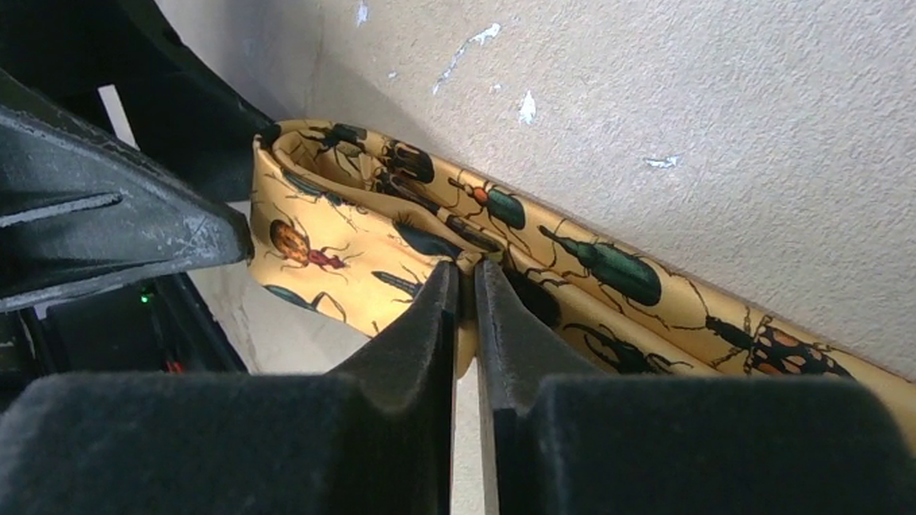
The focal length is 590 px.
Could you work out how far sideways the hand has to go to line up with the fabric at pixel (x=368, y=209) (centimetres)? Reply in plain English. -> Looks like 2.5 centimeters to the left.
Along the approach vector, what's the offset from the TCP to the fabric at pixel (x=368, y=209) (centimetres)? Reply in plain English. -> 1.3 centimeters.
